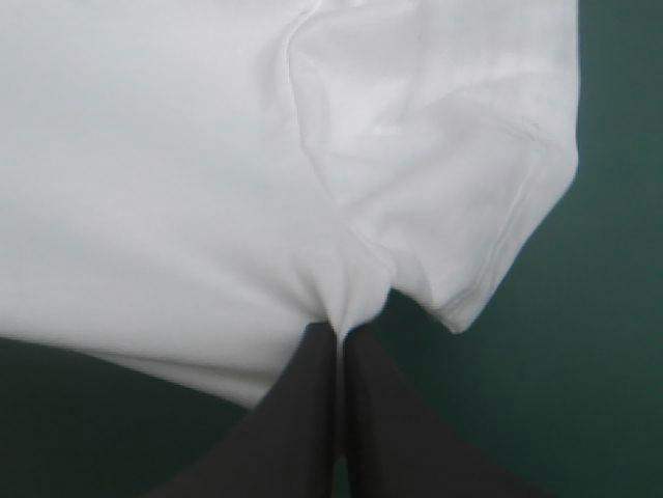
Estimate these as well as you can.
Operator: How far off is the spot at pixel <627, 289> from the spot at pixel <605, 97>? Report lengths in mm.
Robot: 79
Operator: Of the two, the spot at pixel <326, 359> and the spot at pixel <611, 471>, which is closest to the camera?
Robot: spot at pixel <326, 359>
Operator: How far is the spot at pixel <630, 37> from where the picture was taken? Report lengths in mm.
Robot: 211
